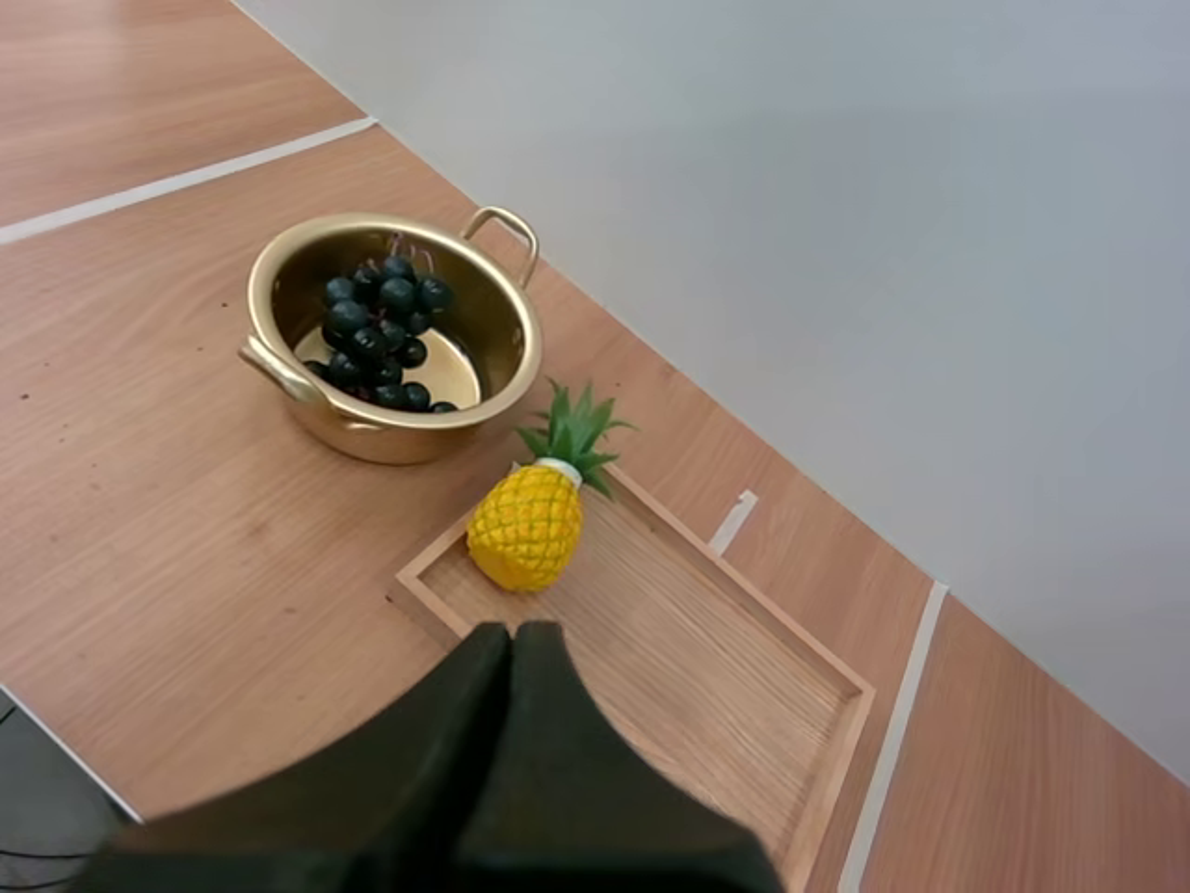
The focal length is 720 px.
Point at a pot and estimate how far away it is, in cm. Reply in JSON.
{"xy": [393, 434], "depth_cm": 39.2}
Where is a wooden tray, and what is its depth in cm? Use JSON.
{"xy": [726, 691], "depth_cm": 42.7}
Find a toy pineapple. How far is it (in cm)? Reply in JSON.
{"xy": [525, 527], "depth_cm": 37.0}
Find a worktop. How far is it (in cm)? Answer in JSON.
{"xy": [170, 505], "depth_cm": 37.1}
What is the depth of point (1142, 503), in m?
0.453
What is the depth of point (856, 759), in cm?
44.5
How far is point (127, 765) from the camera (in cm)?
30.2
